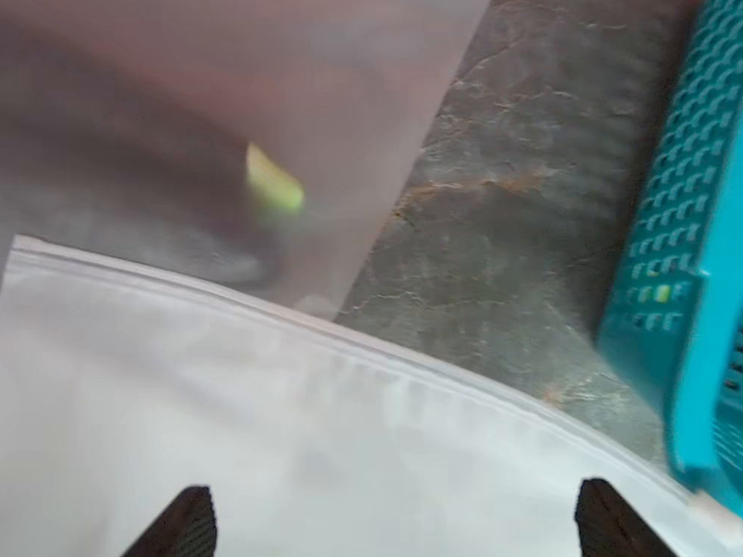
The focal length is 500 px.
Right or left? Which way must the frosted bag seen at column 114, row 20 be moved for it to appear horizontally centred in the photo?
right
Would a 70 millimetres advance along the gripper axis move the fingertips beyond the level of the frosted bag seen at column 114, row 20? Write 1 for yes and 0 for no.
0
